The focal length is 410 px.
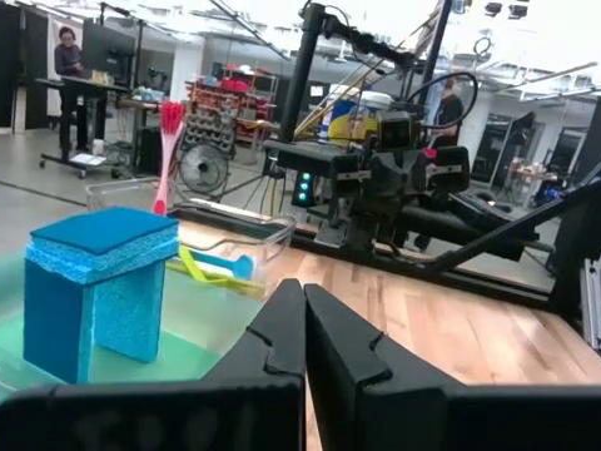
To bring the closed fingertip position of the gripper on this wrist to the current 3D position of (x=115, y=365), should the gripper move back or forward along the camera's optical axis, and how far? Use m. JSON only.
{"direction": "forward", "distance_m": 0.216}

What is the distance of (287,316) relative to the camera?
0.083m

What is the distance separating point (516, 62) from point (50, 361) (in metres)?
4.075

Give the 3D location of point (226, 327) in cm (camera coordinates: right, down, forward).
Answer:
(-7.4, 10.0, 39.4)

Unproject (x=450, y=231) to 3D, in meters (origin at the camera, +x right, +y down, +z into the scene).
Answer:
(0.262, 0.010, 0.737)

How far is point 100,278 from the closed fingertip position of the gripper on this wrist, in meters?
0.223

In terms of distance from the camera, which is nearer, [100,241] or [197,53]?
[100,241]

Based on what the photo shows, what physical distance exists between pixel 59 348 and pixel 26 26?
4523 mm

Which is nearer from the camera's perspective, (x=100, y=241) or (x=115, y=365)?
(x=100, y=241)

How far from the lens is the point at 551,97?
3454 millimetres

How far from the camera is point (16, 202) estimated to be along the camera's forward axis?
2.500 metres

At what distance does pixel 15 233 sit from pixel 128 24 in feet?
8.451

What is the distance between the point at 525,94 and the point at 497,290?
11.700 ft

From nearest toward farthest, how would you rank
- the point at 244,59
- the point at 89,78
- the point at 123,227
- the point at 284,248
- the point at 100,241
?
the point at 100,241, the point at 123,227, the point at 284,248, the point at 89,78, the point at 244,59

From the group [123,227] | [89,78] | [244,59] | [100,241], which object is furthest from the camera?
[244,59]

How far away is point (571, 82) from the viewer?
3389 millimetres

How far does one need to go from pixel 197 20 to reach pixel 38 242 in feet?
13.511

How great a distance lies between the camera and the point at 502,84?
3.558 metres

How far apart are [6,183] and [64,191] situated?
0.399m

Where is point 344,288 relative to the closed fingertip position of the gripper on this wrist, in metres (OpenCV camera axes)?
(0.051, 0.057, 0.392)

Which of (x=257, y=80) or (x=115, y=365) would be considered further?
(x=257, y=80)

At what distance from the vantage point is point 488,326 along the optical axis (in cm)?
47.9

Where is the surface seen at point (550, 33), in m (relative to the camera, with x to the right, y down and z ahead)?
(1.967, -1.521, 3.353)

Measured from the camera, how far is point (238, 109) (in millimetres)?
3487

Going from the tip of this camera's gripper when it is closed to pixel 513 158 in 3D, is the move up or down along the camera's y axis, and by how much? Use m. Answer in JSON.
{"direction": "up", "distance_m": 0.603}

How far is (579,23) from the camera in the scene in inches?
127.40

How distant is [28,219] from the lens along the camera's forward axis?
90.72 inches
